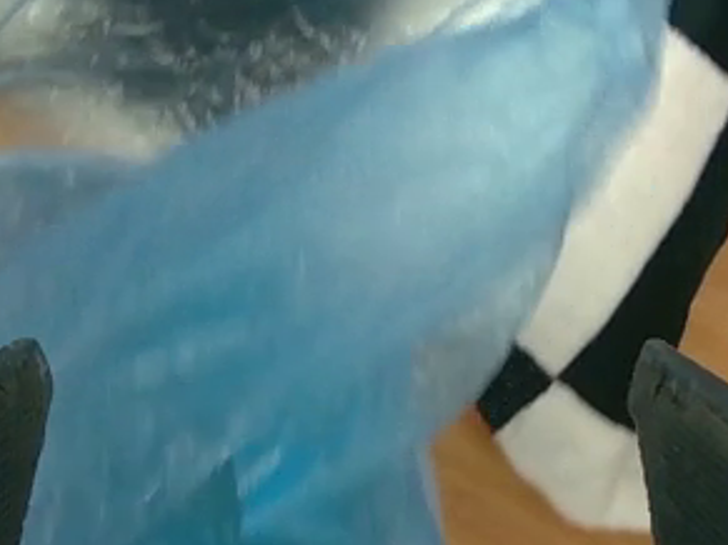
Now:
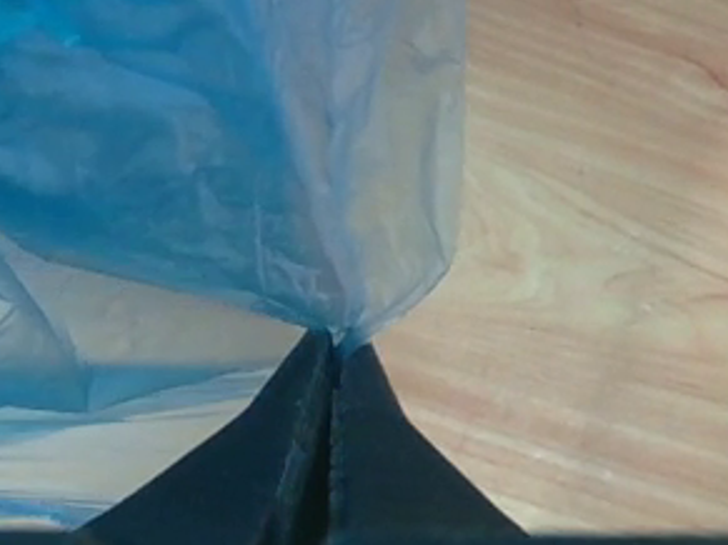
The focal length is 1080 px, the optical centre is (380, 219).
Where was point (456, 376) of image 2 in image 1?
out of view
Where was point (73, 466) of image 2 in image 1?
out of view
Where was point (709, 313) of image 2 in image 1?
out of view
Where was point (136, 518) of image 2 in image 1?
on the gripper
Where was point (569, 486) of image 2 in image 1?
out of view
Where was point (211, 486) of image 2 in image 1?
on the gripper
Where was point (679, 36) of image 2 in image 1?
out of view
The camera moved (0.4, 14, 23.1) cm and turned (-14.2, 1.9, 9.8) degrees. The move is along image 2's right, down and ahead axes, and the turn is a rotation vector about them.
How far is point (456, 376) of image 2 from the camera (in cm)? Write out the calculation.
Same point in image 1: out of view, so can't triangulate
Depth by eye ~ 33.4 cm
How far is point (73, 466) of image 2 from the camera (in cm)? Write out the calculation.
Same point in image 1: out of view, so can't triangulate
Depth by eye ~ 23.1 cm
